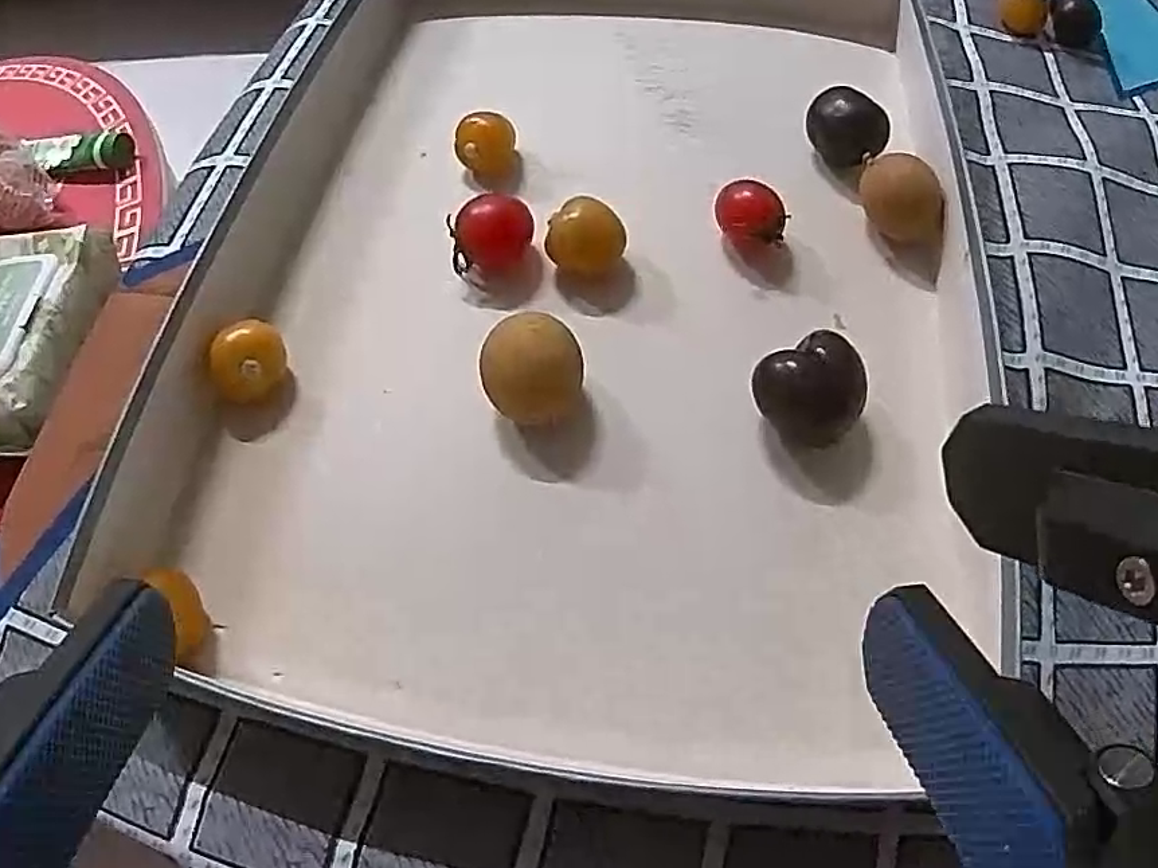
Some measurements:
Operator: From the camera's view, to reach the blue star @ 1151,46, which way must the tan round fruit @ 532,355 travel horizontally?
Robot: right
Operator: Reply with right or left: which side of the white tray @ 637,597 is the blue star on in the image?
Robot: right
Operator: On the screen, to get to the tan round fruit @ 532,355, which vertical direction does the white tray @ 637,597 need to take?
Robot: up
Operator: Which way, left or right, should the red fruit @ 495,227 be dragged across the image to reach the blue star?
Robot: right
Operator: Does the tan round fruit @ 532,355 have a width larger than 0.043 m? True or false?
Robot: False
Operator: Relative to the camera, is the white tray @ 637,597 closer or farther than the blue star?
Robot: closer
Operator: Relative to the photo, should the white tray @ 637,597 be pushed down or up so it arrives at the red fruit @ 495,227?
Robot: up
